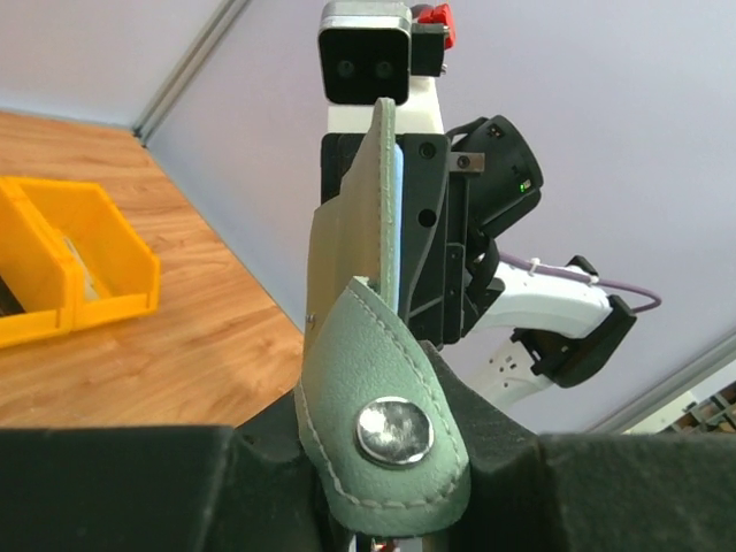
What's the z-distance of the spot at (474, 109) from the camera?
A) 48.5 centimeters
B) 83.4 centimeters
B
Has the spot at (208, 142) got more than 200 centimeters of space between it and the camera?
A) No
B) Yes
A
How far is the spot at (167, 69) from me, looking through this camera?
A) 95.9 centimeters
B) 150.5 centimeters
A
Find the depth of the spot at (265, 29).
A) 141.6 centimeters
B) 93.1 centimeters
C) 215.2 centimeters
B
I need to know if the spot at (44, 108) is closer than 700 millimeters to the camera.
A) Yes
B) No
B
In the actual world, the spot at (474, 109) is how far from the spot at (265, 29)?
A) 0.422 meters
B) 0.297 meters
A
